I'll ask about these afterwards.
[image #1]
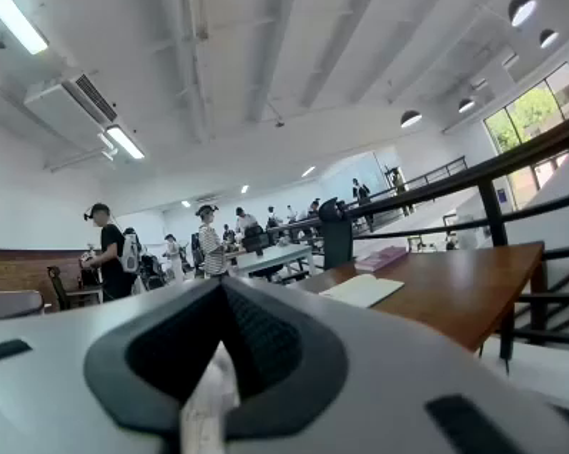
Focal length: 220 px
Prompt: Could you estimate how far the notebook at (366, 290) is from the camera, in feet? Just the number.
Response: 2.8

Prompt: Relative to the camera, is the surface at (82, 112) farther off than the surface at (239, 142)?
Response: no

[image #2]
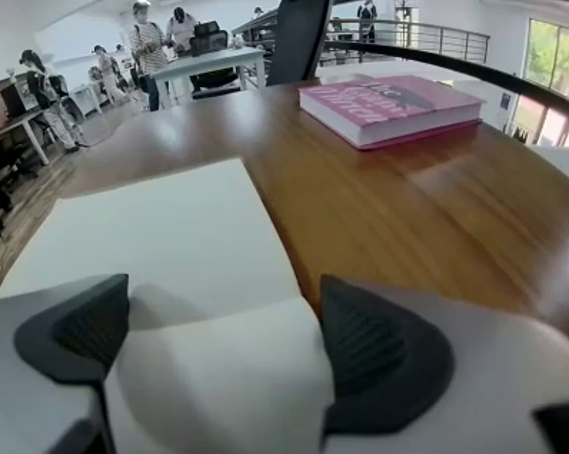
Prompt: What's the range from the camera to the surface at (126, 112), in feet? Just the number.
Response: 9.7

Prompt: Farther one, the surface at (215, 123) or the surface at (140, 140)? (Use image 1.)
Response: surface at (215, 123)

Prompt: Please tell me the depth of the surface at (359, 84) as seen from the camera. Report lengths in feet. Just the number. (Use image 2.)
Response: 1.0

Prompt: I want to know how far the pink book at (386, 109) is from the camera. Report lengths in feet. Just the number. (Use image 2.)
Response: 0.7

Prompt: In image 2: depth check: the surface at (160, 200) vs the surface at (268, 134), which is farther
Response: surface at (268, 134)

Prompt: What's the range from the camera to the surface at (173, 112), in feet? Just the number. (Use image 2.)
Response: 1.2

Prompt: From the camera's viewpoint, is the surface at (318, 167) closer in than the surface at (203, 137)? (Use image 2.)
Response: yes

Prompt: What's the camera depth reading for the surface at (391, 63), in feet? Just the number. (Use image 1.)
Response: 12.5

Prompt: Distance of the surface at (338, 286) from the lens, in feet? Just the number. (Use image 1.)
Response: 3.4

